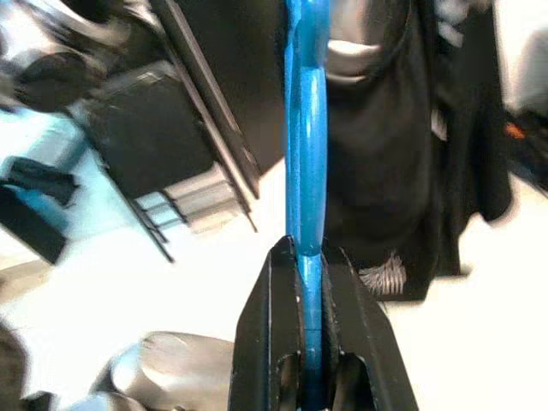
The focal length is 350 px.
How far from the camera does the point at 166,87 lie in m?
0.983

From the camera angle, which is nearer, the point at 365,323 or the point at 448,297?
the point at 365,323

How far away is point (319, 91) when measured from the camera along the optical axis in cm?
7.7

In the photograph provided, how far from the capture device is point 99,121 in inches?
38.98

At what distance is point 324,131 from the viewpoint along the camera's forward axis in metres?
0.077

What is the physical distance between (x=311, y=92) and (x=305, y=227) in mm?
30

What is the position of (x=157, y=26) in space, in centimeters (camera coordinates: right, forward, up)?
(-32.5, 97.9, 49.2)

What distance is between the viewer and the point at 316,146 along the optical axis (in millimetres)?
76

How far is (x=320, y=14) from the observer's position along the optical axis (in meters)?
0.074

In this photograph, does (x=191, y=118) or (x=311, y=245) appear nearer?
(x=311, y=245)

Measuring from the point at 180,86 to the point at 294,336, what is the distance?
106.7 cm

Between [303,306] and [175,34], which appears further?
[175,34]

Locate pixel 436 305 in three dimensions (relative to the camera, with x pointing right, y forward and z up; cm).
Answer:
(42.5, 88.4, -27.2)

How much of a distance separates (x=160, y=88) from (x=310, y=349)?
1016 mm

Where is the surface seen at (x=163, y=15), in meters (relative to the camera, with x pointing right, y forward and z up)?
(-0.307, 0.982, 0.525)

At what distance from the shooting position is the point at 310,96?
0.249ft

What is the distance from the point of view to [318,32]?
7.5 cm

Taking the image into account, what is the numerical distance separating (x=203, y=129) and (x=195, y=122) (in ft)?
0.142

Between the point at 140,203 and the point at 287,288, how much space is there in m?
1.296

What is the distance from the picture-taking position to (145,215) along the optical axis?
1.305m
